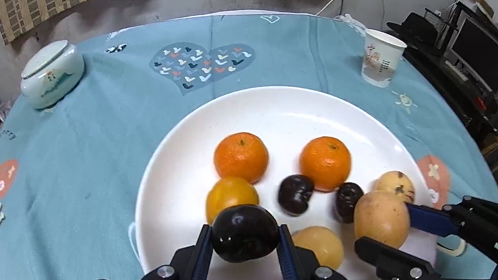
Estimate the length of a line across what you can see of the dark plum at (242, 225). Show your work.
Real span: about 3.1 cm
Edges: (238, 205), (250, 260)
Apparent span = sqrt((250 - 238)^2 + (260 - 205)^2) = 56 px
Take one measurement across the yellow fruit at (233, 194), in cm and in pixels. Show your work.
Real span: about 3.6 cm
Edges: (205, 206), (253, 186)
Apparent span = sqrt((253 - 205)^2 + (206 - 186)^2) = 52 px
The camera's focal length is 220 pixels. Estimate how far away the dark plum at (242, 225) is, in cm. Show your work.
Distance = focal length * real span / apparent span = 220 * 3.1 / 56 = 12.2 cm
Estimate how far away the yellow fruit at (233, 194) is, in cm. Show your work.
Distance = focal length * real span / apparent span = 220 * 3.6 / 52 = 15.2 cm
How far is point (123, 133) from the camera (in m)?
0.23
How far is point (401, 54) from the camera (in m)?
0.24
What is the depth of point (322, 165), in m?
0.17
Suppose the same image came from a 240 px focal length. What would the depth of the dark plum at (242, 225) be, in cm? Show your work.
Distance = focal length * real span / apparent span = 240 * 3.1 / 56 = 13.3 cm
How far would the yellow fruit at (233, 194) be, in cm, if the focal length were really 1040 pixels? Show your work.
Distance = focal length * real span / apparent span = 1040 * 3.6 / 52 = 72.0 cm
